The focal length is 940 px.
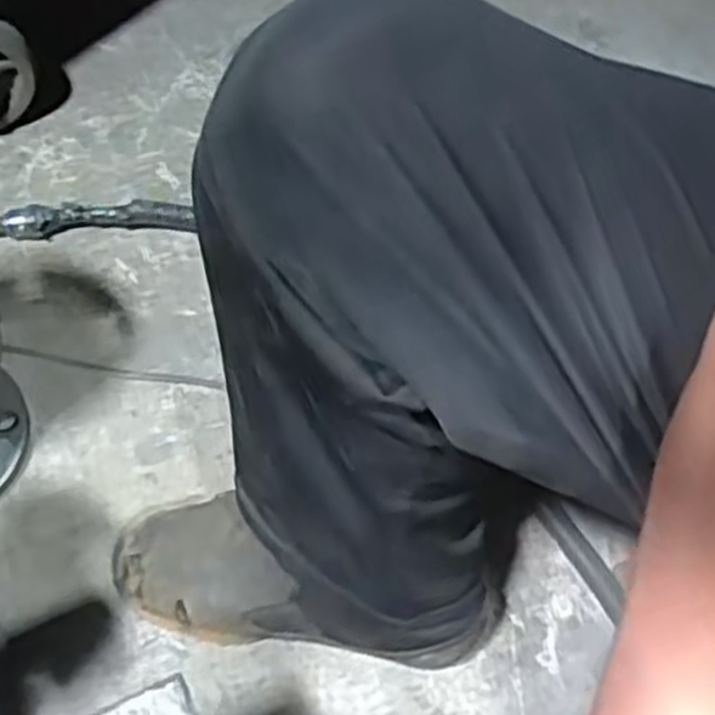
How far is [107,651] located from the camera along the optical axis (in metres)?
0.696

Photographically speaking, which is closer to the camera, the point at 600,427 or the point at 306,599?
the point at 600,427

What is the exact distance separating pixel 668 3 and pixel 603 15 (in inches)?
3.89

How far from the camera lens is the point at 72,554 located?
727mm

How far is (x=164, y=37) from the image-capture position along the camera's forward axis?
1.054m

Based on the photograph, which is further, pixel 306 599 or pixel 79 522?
pixel 79 522

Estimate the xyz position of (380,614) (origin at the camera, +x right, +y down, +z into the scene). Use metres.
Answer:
(0.014, 0.160, 0.616)

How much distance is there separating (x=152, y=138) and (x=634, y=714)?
79.3 centimetres

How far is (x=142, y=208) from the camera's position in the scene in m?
0.876

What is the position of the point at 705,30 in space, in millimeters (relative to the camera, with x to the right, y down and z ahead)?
(450, -425, 1179)

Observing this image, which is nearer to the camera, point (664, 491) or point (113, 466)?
point (664, 491)

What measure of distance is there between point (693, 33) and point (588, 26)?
0.136 metres

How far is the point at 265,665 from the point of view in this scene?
702 millimetres

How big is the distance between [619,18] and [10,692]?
3.351 ft

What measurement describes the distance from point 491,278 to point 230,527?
396 mm

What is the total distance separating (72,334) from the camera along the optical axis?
0.822m

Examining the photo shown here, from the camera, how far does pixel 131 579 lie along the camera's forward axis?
2.248 ft

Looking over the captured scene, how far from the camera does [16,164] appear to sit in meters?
0.917

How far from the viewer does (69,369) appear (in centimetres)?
80.7

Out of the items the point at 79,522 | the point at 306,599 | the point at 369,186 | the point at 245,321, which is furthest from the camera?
the point at 79,522

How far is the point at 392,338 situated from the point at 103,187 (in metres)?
0.611

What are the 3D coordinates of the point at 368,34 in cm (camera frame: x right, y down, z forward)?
(0.4, -12.5, 34.9)

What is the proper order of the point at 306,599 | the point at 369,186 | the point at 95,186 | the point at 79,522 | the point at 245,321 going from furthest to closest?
the point at 95,186 → the point at 79,522 → the point at 306,599 → the point at 245,321 → the point at 369,186
